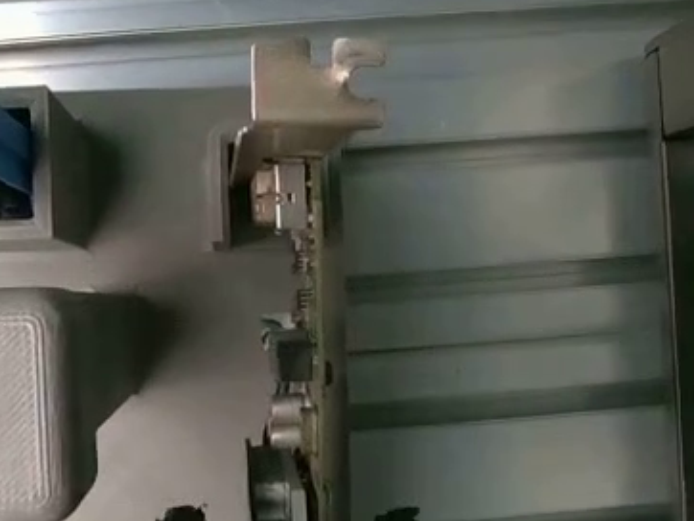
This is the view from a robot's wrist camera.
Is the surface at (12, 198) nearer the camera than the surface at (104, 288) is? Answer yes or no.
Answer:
yes
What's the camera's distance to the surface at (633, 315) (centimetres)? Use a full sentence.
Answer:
In camera coordinates, the surface at (633, 315) has a depth of 24.8 centimeters.
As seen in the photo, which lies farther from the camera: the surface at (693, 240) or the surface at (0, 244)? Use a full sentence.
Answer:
Given the surface at (693, 240) and the surface at (0, 244), the farther one from the lens is the surface at (693, 240).
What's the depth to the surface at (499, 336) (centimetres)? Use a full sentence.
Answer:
Along the camera's viewing axis, the surface at (499, 336) is 24.3 centimeters out.
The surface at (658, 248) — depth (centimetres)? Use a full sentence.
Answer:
The picture puts the surface at (658, 248) at a depth of 24.4 centimeters.
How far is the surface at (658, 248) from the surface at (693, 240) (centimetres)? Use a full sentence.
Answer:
The actual distance between the surface at (658, 248) and the surface at (693, 240) is close to 1.2 centimeters.
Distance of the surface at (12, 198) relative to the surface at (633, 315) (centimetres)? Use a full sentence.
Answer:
distance from the surface at (633, 315) to the surface at (12, 198) is roughly 18.8 centimeters
